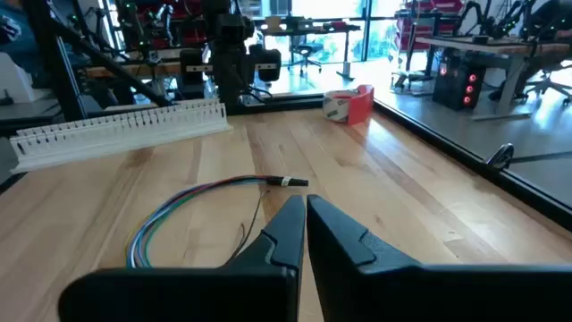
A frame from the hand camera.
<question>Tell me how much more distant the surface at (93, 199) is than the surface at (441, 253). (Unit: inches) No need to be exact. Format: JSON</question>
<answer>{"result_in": 4}</answer>
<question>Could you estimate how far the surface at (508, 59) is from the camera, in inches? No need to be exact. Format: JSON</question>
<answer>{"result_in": 95}</answer>
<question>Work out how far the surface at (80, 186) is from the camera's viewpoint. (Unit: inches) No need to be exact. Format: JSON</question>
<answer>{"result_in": 17}</answer>
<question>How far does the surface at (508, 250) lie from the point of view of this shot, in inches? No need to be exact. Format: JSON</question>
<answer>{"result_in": 12}</answer>
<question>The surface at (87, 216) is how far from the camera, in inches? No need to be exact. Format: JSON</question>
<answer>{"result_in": 15}</answer>
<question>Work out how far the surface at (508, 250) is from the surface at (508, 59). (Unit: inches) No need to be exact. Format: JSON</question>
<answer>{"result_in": 111}</answer>
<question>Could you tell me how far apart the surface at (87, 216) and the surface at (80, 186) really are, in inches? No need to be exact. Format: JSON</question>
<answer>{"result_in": 3}</answer>
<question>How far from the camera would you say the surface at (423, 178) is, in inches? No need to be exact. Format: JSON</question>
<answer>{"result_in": 17}</answer>
